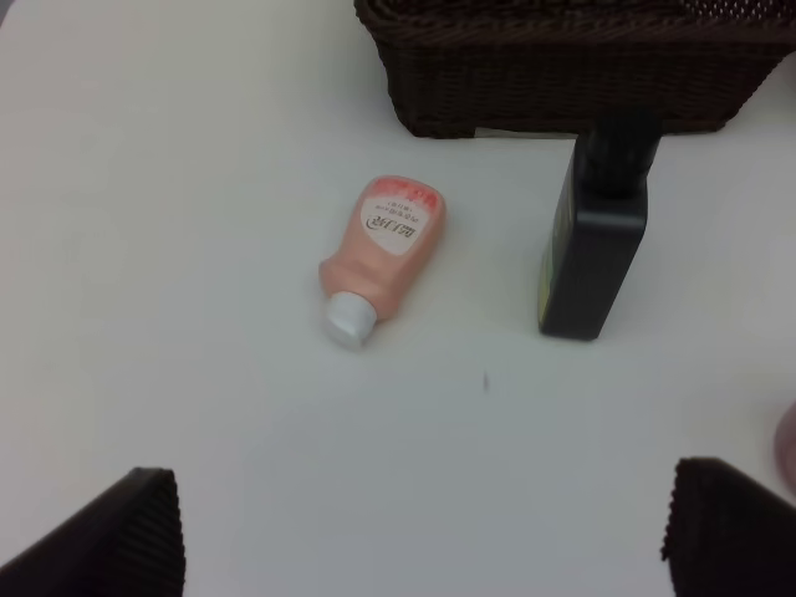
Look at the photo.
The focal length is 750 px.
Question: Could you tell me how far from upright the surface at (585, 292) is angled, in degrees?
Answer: 3

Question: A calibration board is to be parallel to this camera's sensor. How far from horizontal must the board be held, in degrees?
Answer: 35

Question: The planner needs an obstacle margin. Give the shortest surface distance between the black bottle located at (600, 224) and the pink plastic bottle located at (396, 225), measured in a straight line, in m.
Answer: 0.06

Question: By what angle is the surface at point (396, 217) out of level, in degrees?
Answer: 1

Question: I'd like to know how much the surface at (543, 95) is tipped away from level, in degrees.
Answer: 82

